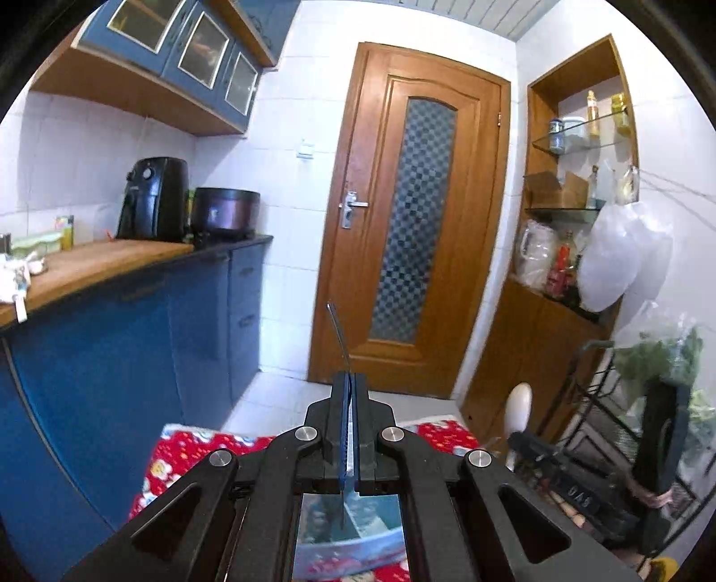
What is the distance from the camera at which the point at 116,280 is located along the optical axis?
1.303 feet

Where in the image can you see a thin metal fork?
(339, 334)

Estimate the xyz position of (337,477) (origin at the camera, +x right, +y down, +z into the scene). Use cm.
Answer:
(-0.4, 4.7, 6.5)

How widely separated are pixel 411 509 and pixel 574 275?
3.801 feet

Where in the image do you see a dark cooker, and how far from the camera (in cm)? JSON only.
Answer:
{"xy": [223, 212], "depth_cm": 99.6}

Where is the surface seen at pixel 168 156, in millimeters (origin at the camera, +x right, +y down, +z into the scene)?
(-888, -725, 962)

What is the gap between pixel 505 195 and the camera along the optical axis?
1.212 meters

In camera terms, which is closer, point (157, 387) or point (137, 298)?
point (137, 298)

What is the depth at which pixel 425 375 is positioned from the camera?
1519 mm

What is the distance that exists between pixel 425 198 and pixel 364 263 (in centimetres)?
44.6

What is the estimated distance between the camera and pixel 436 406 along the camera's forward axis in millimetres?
1487

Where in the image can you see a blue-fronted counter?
[103, 259]

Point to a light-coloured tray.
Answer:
[353,546]

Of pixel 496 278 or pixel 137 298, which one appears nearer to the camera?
pixel 137 298

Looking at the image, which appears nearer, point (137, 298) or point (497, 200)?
point (137, 298)

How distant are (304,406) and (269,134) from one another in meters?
1.412

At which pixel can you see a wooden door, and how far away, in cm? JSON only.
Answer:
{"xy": [415, 215], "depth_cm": 127.3}

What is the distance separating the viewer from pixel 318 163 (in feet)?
3.988

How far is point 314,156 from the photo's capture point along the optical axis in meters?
1.204

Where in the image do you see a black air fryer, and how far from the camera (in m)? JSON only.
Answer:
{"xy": [154, 199], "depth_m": 0.652}

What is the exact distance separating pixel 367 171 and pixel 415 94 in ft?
1.676

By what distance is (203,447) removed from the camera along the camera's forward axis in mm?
358

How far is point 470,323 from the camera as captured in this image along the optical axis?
1421 millimetres
